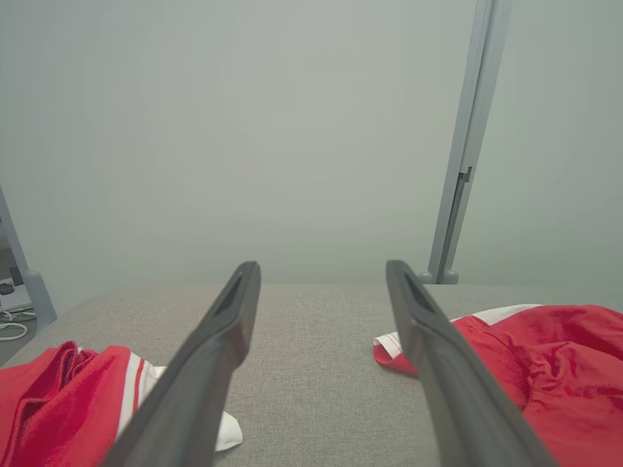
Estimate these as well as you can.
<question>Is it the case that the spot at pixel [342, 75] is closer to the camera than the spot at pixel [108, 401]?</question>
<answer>No</answer>
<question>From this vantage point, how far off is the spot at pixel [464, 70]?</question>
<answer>60.0 centimetres</answer>
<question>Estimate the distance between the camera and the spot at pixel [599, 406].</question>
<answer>24.1 centimetres</answer>
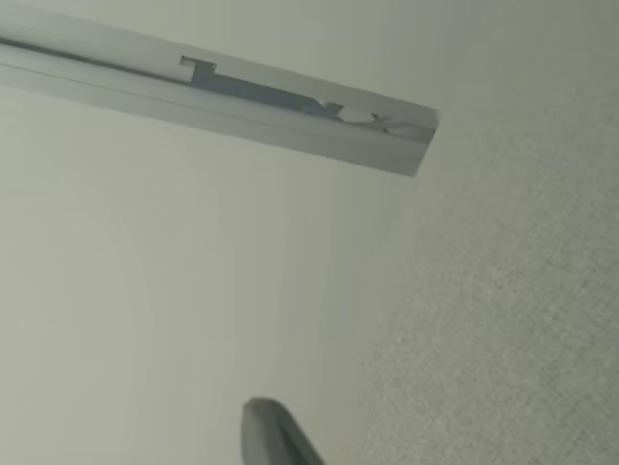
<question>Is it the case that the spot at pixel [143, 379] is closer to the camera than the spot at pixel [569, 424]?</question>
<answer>No</answer>
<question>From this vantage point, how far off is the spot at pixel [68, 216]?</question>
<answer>68.1 centimetres</answer>
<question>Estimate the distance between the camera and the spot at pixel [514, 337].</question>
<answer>27.1 centimetres</answer>
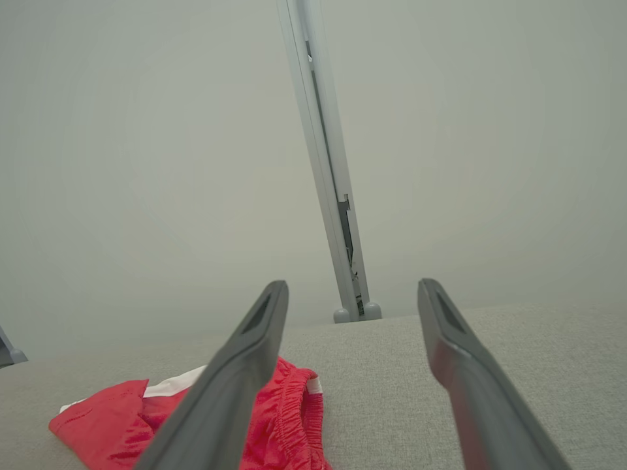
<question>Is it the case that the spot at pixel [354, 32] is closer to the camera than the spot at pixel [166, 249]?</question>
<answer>Yes</answer>
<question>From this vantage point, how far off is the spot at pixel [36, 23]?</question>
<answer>65.7 centimetres</answer>
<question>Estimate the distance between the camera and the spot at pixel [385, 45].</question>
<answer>56.9 centimetres</answer>
